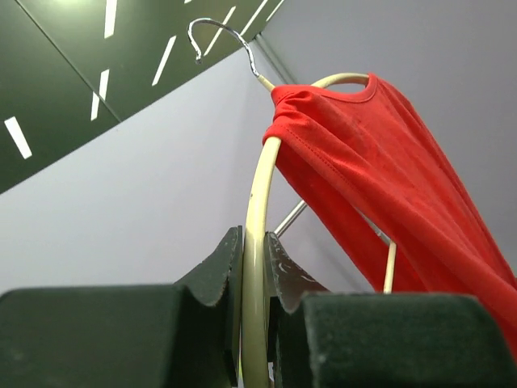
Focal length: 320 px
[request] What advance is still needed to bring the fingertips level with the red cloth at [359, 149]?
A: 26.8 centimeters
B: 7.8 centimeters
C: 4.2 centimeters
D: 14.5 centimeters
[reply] B
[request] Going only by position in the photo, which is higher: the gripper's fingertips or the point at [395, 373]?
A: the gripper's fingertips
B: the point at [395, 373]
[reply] A
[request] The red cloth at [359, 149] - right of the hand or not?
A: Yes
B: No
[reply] A
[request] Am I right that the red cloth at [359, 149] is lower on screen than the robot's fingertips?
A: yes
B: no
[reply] B
